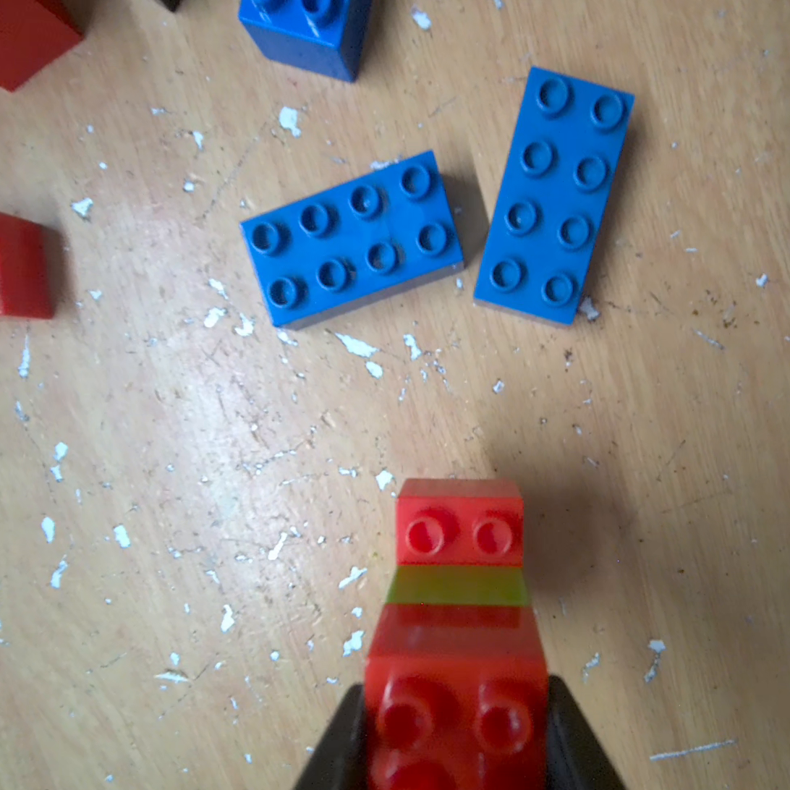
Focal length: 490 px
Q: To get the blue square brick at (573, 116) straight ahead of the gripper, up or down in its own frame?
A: up
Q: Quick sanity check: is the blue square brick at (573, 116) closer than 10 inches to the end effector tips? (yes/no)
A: yes
